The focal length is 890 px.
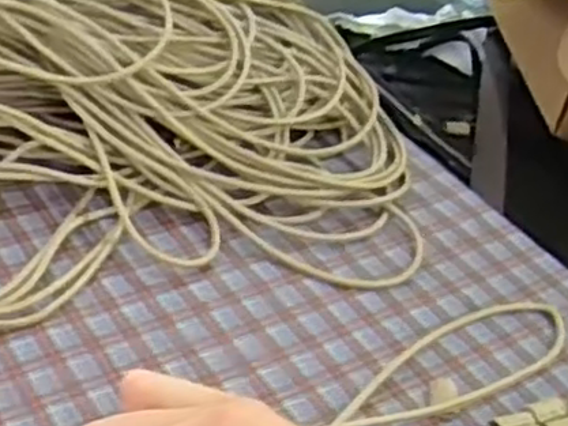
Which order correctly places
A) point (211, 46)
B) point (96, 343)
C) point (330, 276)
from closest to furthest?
point (96, 343)
point (330, 276)
point (211, 46)

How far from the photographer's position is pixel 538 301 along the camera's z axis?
0.52 m

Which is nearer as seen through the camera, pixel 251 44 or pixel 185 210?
pixel 185 210

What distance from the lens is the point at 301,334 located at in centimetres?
47.4

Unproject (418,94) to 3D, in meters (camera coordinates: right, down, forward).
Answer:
(0.113, -0.099, 0.762)

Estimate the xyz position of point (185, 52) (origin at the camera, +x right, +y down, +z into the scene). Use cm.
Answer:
(-6.4, -10.4, 58.9)

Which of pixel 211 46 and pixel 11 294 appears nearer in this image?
pixel 11 294

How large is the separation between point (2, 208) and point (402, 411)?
0.26 m

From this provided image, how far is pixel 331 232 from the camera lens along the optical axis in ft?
1.81

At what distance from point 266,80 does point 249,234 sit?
11.6cm

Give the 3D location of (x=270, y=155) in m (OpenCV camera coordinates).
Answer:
(-0.009, -0.036, 0.574)

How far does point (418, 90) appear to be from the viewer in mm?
769

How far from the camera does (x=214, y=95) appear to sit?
1.861ft

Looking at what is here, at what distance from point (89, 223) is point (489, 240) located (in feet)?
0.81

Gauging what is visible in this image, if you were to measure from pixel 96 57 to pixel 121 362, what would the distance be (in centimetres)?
19.3

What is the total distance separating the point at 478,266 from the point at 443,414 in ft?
0.42

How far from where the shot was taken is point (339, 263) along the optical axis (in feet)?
1.72

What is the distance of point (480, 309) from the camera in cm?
50.8

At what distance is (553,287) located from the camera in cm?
52.8

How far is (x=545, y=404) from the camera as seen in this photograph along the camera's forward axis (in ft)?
1.45

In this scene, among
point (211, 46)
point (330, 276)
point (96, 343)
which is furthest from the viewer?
point (211, 46)

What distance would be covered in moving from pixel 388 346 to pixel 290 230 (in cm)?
10.6

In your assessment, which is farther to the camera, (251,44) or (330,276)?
(251,44)
